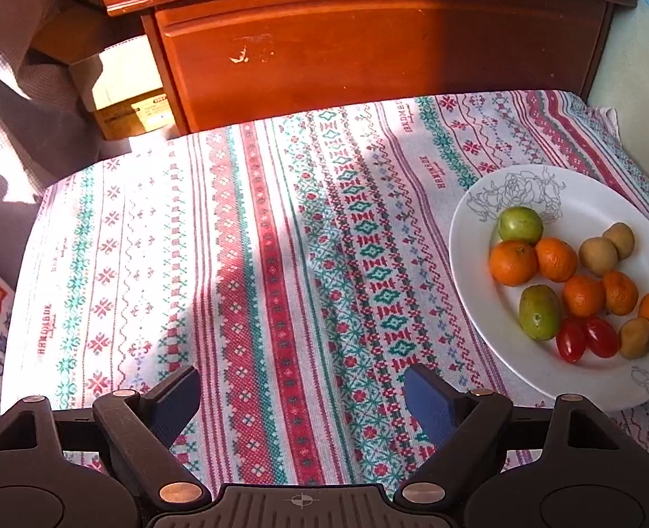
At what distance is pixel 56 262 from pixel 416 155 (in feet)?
1.02

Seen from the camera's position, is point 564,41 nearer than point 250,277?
No

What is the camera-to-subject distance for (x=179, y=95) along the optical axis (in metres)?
0.35

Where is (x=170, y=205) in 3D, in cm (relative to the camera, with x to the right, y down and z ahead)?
(-12.4, -4.7, 31.6)

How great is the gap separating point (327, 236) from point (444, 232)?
8.5 cm

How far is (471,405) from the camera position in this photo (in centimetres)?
9.8

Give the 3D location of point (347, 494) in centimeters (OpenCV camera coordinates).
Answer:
(0.4, 3.7, 6.0)

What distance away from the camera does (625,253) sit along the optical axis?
0.25 metres

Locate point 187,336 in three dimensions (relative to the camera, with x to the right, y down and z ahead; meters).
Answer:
(-0.085, 0.045, 0.247)

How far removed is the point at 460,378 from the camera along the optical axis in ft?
0.75

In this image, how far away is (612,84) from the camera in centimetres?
35.0

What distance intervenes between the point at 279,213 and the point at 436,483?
10.12 inches

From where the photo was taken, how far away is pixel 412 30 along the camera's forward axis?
1.038 feet

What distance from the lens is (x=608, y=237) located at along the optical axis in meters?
0.26

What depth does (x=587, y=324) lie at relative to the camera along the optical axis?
0.22 metres

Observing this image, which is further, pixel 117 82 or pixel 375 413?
pixel 117 82

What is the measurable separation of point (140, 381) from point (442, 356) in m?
0.18

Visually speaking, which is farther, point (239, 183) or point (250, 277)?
point (239, 183)

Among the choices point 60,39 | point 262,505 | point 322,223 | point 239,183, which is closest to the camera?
point 262,505

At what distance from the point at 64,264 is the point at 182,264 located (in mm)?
107

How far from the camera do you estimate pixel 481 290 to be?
0.816 feet

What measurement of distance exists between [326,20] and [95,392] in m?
0.33

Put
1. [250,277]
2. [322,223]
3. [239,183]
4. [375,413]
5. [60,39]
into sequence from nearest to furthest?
[375,413], [250,277], [322,223], [239,183], [60,39]
